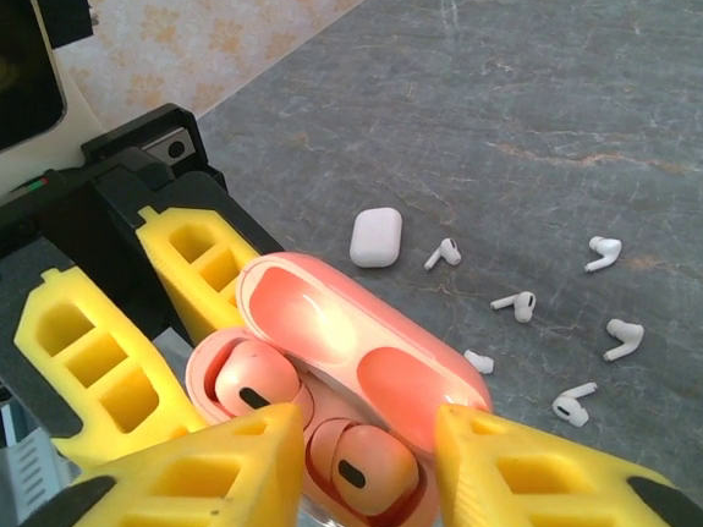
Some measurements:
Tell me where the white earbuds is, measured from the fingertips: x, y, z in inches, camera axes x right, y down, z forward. (7.2, -1.2, 10.7)
